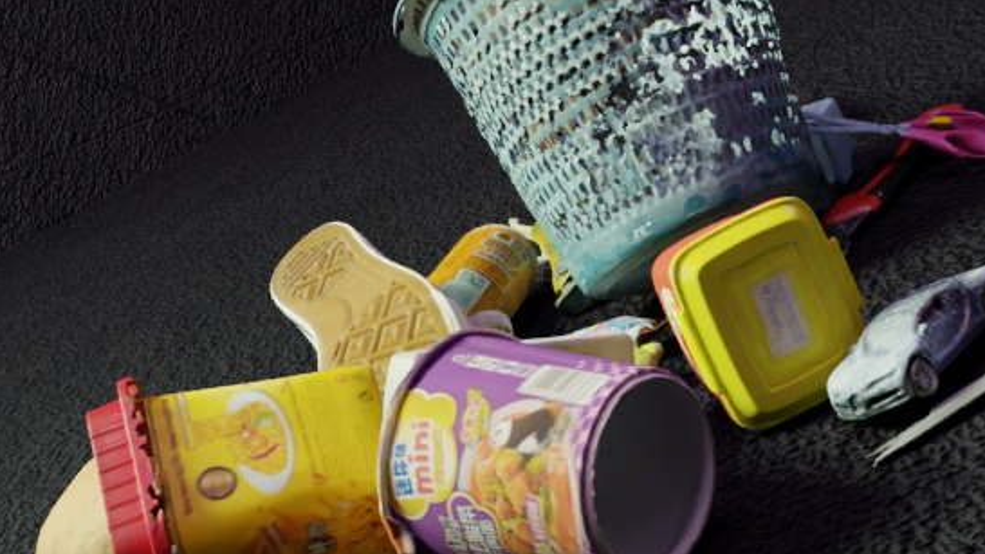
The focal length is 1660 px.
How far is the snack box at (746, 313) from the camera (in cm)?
75.9
